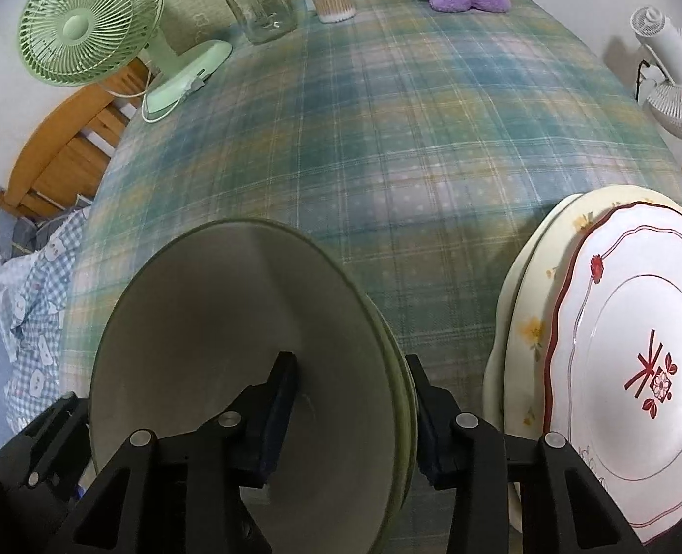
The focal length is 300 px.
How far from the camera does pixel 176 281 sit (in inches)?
4.19

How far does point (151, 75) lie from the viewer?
0.44m

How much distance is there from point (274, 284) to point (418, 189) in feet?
0.42

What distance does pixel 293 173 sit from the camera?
8.74 inches

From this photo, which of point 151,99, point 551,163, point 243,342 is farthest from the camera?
point 151,99

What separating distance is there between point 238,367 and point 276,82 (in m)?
0.30

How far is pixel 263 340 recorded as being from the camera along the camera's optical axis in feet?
0.39

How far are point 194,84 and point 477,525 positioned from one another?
1.590 feet

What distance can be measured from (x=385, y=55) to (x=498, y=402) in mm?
320

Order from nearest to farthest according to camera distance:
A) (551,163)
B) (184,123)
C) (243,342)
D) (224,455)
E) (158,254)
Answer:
(224,455) < (158,254) < (243,342) < (551,163) < (184,123)

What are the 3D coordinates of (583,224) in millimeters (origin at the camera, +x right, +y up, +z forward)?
(119, 27, 112)

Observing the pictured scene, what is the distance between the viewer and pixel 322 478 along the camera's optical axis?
10.0 centimetres

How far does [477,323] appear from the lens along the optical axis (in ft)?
0.50

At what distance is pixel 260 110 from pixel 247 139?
42 mm

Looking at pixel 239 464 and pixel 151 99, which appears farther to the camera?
pixel 151 99

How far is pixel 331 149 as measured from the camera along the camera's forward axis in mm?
221

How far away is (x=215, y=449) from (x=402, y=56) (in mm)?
339

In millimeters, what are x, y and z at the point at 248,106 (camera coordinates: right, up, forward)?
(-99, 182, 276)

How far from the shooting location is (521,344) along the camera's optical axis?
0.345ft

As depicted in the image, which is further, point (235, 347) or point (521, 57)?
point (521, 57)

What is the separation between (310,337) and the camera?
10.6cm

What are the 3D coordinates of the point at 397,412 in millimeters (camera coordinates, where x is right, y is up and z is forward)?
(12, -29, 60)

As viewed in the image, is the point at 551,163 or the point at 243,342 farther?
the point at 551,163
